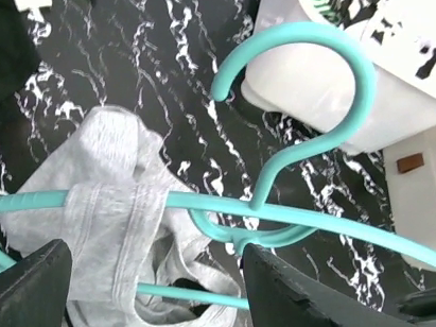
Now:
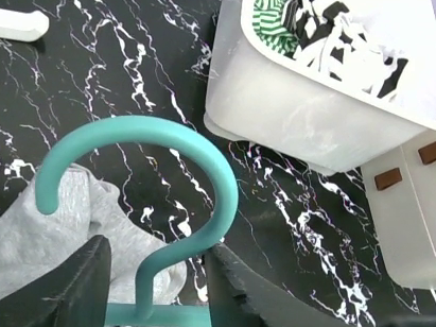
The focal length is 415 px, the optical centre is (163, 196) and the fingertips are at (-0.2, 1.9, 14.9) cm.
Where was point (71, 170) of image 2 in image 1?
[123, 114]
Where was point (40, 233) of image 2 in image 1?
[94, 167]
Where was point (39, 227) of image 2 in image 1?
[93, 162]
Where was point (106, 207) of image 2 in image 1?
[151, 154]
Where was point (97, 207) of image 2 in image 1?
[143, 153]
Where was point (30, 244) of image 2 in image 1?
[82, 177]
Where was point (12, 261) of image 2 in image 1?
[64, 190]
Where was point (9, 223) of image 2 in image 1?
[63, 156]
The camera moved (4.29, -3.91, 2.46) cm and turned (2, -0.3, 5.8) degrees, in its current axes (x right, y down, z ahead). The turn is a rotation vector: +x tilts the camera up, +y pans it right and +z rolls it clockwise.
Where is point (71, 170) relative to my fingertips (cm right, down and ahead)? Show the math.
Match in image 1: (123, 114)
Lens distortion: small
Corrected for the turn = (123, 114) rotated by (-2, 0.3, -5.8) degrees = (118, 133)
Disparity in x = 118 - 71 = 47 px
Pixels from centre = 118 - 163 = -45 px
Depth = (focal length * move right - pixels from centre * move ahead) / disparity = (415 * 4.29 - (-45) * 2.46) / 47 = (1780.35 - (-110.7)) / 47 = 1891.05 / 47 = 40.2 cm
Right of the camera = (x - centre x) * depth / focal length = (71 - 163) * 40.2 / 415 = -8.9 cm
Down from the camera = (y - centre y) * depth / focal length = (170 - 196) * 40.2 / 415 = -2.5 cm
From the fingertips = (right, down, depth) - fingertips = (-8.9, -2.5, 40.2) - (-0.2, 1.9, 14.9) = (-8.7, -4.4, 25.3) cm
Between the fingers? no
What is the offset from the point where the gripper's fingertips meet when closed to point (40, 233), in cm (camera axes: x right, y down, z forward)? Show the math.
Match in image 1: (94, 167)
Lens distortion: small
Corrected for the turn = (94, 167) rotated by (-2, 0.3, -5.8) degrees = (94, 189)
Disparity in x = 94 - 40 = 54 px
Pixels from centre = 94 - 163 = -69 px
Depth = (focal length * move right - pixels from centre * move ahead) / disparity = (415 * 4.29 - (-69) * 2.46) / 54 = (1780.35 - (-169.74)) / 54 = 1950.09 / 54 = 36.1 cm
Right of the camera = (x - centre x) * depth / focal length = (40 - 163) * 36.1 / 415 = -10.7 cm
Down from the camera = (y - centre y) * depth / focal length = (233 - 196) * 36.1 / 415 = 3.2 cm
From the fingertips = (right, down, depth) - fingertips = (-10.7, 3.2, 36.1) - (-0.2, 1.9, 14.9) = (-10.5, 1.3, 21.2) cm
Between the fingers? no
